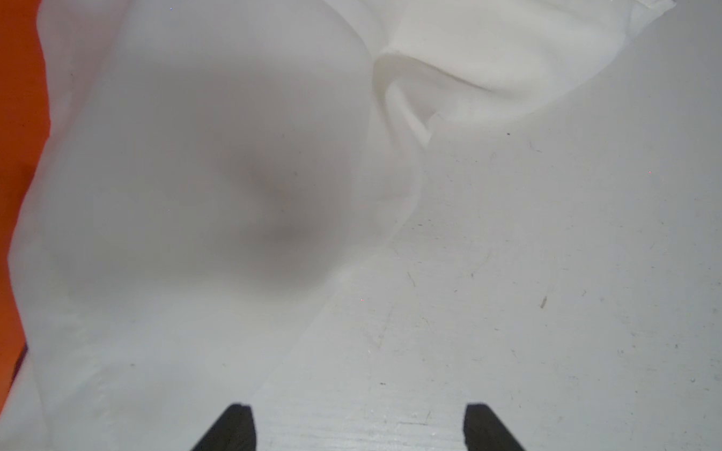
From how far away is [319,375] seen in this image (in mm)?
198

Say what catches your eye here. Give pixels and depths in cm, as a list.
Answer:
- white shorts (215, 124): 14.0 cm

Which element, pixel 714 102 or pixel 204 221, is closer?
pixel 204 221

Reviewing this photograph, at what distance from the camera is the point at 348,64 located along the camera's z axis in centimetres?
17.1

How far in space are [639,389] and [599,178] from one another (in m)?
0.132

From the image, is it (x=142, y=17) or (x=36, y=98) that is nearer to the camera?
(x=142, y=17)

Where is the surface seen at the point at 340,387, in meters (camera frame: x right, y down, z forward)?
(-0.011, 0.083, 0.200)

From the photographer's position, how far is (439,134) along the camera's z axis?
0.719 ft

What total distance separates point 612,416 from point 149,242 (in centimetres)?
28.3

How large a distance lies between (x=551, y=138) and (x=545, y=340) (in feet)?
0.398

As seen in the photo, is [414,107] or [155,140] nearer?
[155,140]

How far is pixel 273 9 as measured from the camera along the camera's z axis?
0.143m

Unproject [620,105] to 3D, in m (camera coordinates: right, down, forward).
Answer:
(0.180, -0.078, 0.246)

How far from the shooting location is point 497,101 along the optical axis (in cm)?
21.6

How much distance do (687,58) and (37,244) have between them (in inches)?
15.96

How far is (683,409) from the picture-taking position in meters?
0.244

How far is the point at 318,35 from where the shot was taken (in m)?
0.157

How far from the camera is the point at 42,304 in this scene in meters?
0.147
